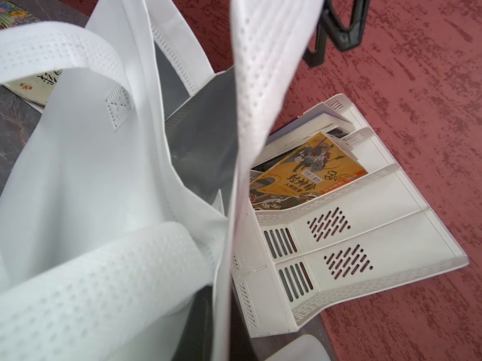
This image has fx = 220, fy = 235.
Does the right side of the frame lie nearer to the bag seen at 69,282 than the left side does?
no
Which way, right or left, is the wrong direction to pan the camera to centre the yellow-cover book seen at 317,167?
left
